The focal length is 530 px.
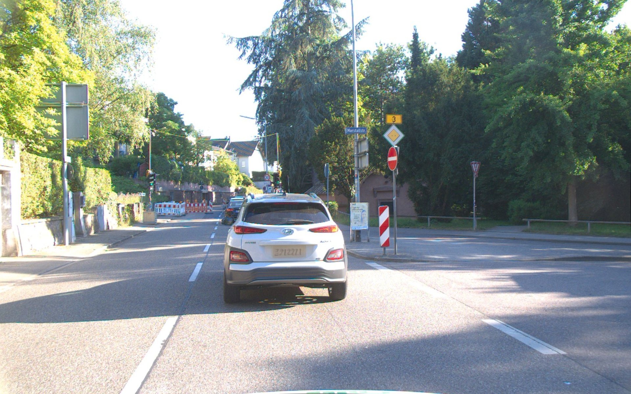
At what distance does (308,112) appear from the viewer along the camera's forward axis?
51.1m

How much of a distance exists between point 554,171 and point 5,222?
22.2 metres

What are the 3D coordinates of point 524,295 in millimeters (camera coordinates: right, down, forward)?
(3227, 1532, 8412)

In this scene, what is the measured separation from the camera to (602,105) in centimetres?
2244

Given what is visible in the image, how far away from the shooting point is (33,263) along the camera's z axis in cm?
1424

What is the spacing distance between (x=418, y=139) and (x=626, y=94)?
33.0ft

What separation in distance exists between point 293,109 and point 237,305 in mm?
56051

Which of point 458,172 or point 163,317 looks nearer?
point 163,317

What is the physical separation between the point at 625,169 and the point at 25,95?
24719 mm

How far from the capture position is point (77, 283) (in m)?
10.3

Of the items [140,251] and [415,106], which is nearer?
[140,251]

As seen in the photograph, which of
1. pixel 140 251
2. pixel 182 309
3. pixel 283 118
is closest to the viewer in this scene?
pixel 182 309

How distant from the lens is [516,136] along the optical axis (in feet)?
79.6

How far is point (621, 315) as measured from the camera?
7082 mm

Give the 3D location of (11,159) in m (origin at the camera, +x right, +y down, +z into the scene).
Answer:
(-9.00, -0.95, 15.47)

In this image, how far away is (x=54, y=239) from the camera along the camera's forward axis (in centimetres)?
1874

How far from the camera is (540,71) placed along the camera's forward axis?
2387 centimetres

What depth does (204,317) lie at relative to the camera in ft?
22.3

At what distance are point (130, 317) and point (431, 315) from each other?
396 centimetres

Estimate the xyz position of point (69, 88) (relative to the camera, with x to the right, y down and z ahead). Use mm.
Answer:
(-9031, -3616, 19098)

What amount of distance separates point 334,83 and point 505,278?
49.4 metres

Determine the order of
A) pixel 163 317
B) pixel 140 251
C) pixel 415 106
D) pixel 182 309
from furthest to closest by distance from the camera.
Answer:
pixel 415 106, pixel 140 251, pixel 182 309, pixel 163 317

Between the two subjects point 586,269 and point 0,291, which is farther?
point 586,269
